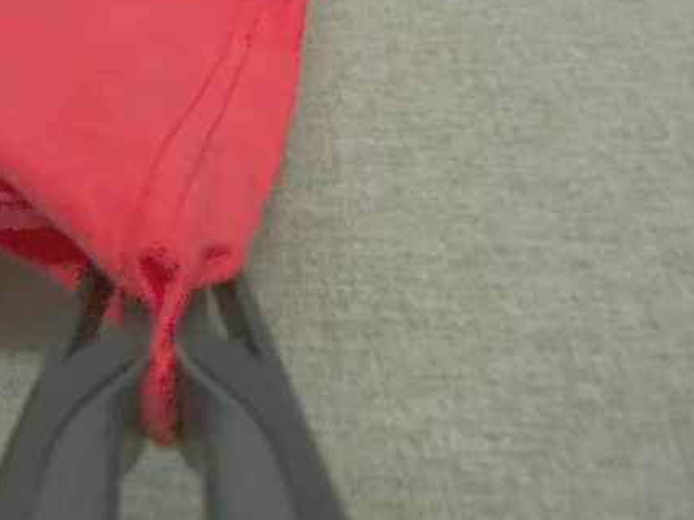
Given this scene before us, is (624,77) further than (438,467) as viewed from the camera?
Yes

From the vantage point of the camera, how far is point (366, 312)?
0.146 meters

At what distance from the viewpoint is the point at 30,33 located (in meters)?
0.163

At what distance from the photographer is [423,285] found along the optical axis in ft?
0.497

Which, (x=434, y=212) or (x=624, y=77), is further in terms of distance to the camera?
(x=624, y=77)

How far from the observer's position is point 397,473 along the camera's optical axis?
0.425 ft

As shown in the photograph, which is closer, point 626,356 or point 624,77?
point 626,356

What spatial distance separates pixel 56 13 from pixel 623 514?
0.486 feet

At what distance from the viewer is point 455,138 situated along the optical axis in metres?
0.178

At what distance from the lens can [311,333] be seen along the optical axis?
142 mm

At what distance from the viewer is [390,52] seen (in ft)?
0.644

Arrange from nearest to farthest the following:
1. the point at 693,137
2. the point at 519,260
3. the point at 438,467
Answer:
the point at 438,467
the point at 519,260
the point at 693,137

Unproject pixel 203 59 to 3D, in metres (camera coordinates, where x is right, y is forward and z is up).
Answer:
(-0.029, 0.159, 0.041)

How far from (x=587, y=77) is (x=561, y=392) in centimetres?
8.6

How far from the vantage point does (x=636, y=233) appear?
166mm

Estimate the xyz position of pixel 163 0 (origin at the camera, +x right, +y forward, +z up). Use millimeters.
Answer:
(-42, 179, 61)

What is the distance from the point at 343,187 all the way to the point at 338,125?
0.062ft

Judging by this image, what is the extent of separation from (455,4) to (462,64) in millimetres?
27

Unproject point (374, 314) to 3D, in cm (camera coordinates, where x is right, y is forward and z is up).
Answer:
(0.4, 14.6, -0.9)

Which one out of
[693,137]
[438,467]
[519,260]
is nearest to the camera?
[438,467]

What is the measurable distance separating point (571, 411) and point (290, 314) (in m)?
0.048

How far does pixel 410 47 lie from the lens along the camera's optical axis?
7.83 inches
